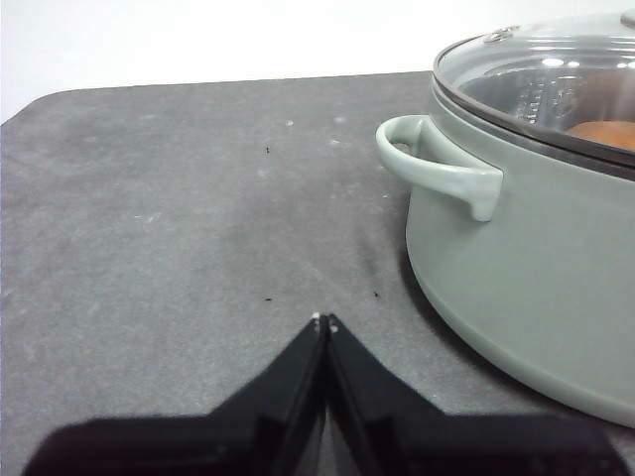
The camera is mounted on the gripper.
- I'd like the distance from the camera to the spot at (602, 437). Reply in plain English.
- The spot at (602, 437) lies at roughly 0.055 m from the camera.
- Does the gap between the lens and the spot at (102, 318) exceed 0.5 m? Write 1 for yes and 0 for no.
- 0
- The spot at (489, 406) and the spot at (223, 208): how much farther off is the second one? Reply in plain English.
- Along the optical axis, the spot at (223, 208) is offset behind the spot at (489, 406) by 0.166 m.
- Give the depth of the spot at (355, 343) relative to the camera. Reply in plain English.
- Along the camera's viewing axis, the spot at (355, 343) is 0.110 m out.
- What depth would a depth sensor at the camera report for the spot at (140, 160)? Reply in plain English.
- Looking through the camera, the spot at (140, 160) is about 0.488 m away.
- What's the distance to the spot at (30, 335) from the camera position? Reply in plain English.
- The image puts the spot at (30, 335) at a depth of 0.281 m.
